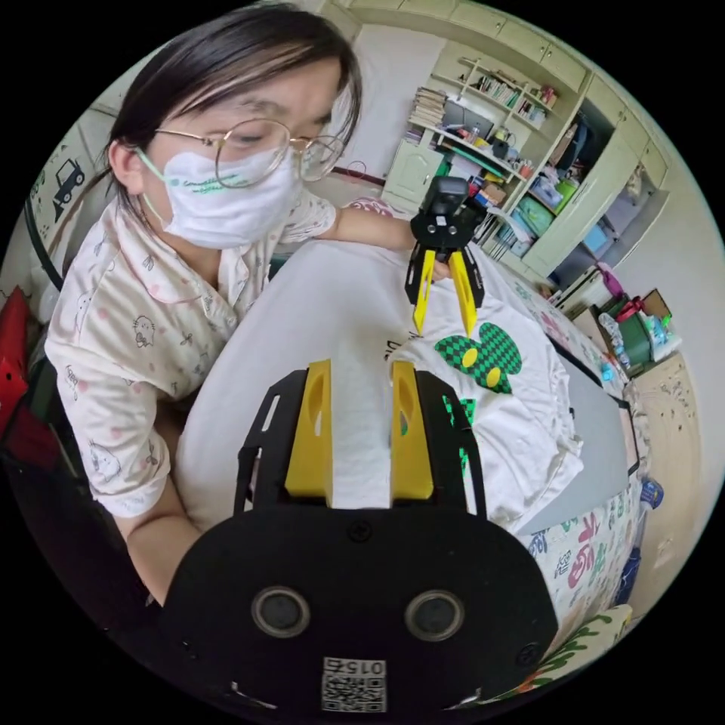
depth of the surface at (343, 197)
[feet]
8.3 feet.
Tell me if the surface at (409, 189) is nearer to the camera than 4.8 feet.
Nope.
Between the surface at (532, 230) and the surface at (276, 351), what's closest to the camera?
The surface at (276, 351).
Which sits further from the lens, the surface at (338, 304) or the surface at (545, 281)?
The surface at (545, 281).
